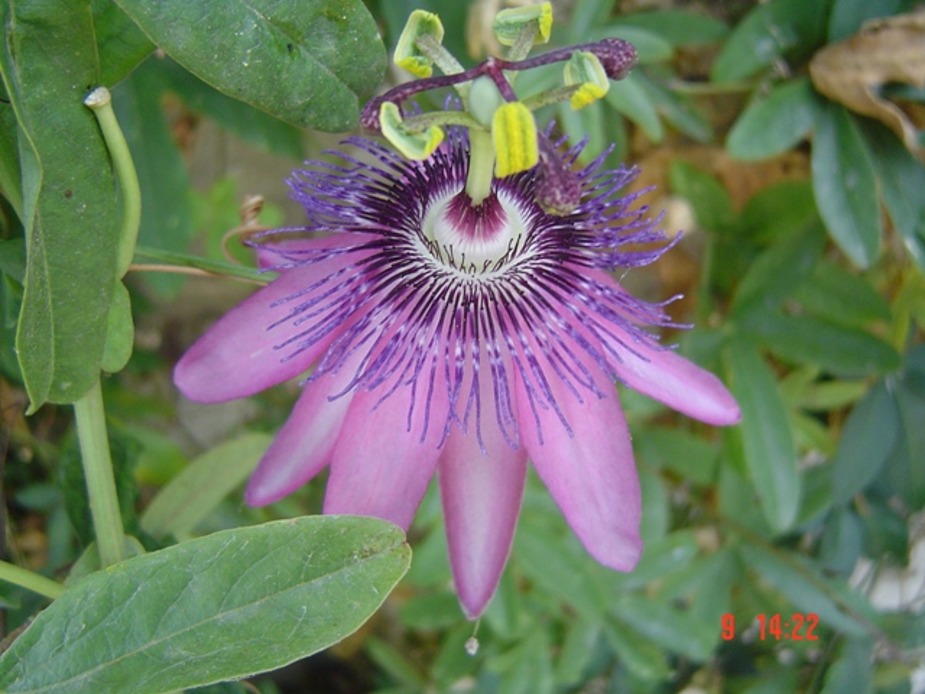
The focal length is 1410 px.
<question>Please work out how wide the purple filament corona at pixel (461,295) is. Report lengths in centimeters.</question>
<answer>5.9 centimeters.</answer>
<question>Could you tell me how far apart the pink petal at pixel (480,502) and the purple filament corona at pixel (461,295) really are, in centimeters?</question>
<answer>3.5 centimeters.</answer>
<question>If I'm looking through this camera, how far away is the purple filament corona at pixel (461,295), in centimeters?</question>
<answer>21.0 centimeters.</answer>
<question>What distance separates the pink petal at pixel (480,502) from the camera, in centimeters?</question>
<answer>19.1 centimeters.</answer>
